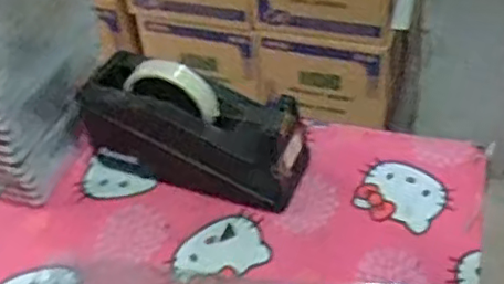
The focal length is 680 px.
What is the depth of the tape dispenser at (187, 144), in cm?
62.9
